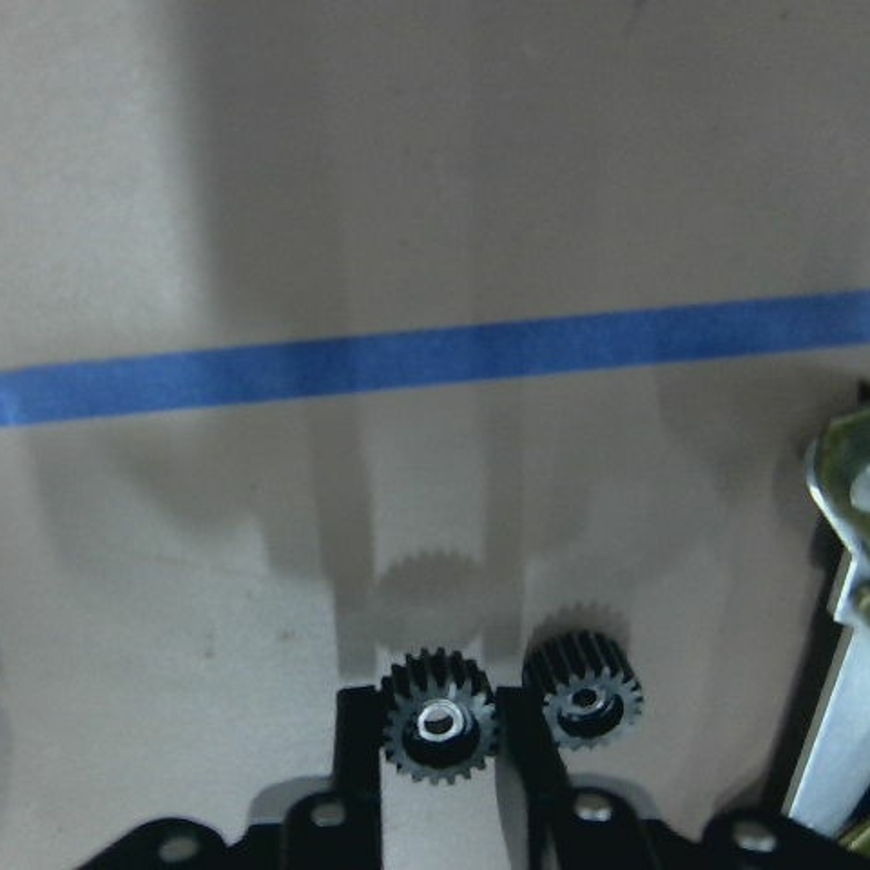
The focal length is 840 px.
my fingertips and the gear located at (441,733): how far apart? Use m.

0.005 metres

